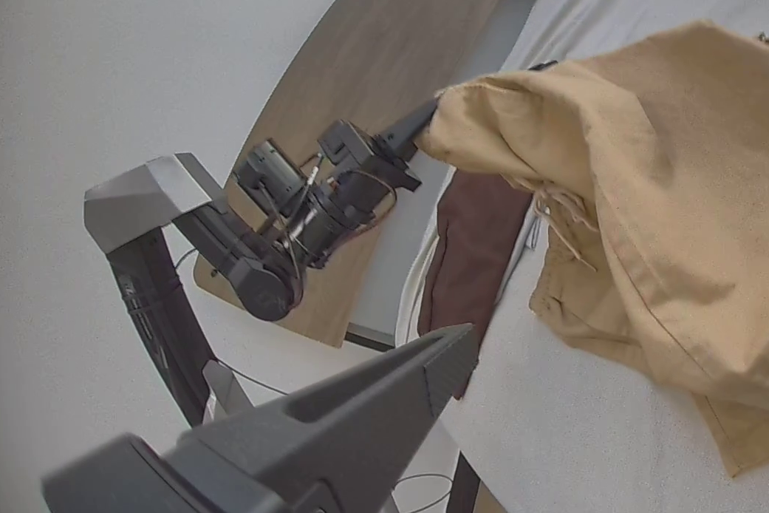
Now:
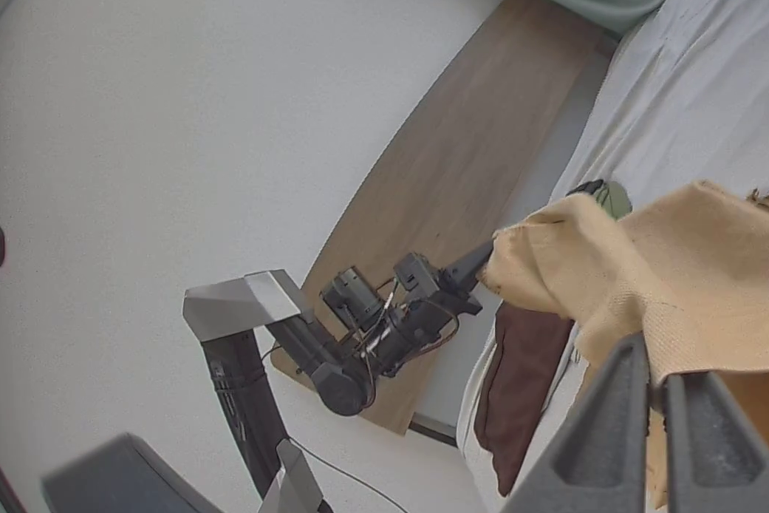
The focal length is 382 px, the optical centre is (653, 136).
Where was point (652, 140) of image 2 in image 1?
[614, 21]
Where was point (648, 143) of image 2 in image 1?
[610, 25]
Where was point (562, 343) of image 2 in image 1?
[517, 227]
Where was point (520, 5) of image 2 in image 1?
out of view
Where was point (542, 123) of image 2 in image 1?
[481, 12]
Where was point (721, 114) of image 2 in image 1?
out of view
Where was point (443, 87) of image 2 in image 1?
out of view
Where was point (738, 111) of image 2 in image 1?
out of view
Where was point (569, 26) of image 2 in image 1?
out of view
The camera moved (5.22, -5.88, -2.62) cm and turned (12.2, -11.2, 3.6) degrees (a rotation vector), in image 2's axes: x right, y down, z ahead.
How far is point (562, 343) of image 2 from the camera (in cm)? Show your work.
Same point in image 1: (517, 227)
Lens distortion: too large to triangulate
Depth ~ 49.4 cm
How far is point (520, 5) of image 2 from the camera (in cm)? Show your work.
Same point in image 1: out of view, so can't triangulate
Depth ~ 136.7 cm
